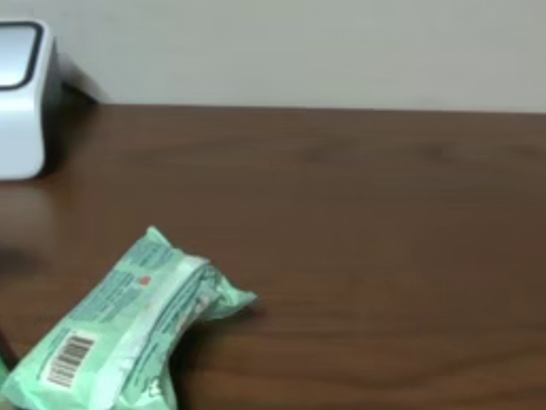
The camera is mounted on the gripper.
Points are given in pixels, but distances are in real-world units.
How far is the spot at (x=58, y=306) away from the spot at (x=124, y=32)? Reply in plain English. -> 29.7 centimetres or so.
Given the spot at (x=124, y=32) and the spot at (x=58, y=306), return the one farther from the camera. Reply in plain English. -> The spot at (x=124, y=32), I'd say.
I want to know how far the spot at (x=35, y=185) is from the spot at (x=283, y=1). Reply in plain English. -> Looks like 25.1 centimetres.
